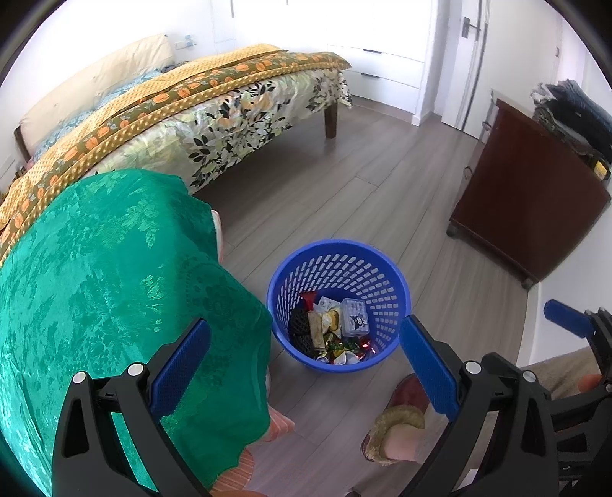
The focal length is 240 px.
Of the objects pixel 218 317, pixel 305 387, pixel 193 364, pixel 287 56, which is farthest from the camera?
pixel 287 56

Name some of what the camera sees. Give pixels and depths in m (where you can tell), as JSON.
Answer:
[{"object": "small box", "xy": [354, 316], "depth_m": 0.544}, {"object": "wood floor", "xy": [345, 183], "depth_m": 0.973}, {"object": "bed", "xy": [214, 103], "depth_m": 0.553}, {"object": "blue basket", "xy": [339, 302]}]

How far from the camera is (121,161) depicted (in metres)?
0.419

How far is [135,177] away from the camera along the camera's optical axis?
27.3 centimetres

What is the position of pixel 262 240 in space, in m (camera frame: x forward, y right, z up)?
(0.808, -0.151, 0.052)

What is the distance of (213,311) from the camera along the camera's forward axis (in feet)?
0.691

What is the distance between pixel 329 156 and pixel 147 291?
110.5 cm

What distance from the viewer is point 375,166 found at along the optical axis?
1051 mm

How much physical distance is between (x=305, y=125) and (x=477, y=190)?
108.7 cm

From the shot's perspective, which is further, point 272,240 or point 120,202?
point 272,240

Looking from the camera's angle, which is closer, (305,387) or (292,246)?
(305,387)

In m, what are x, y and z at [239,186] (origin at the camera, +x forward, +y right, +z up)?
(0.977, -0.294, 0.307)

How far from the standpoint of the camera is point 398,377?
54.5 cm

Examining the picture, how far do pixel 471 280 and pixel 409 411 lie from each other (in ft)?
1.755

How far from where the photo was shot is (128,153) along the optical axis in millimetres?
429

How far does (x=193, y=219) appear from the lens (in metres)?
0.284

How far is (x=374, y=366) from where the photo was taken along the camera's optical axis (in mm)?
568

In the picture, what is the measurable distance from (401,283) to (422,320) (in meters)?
0.311
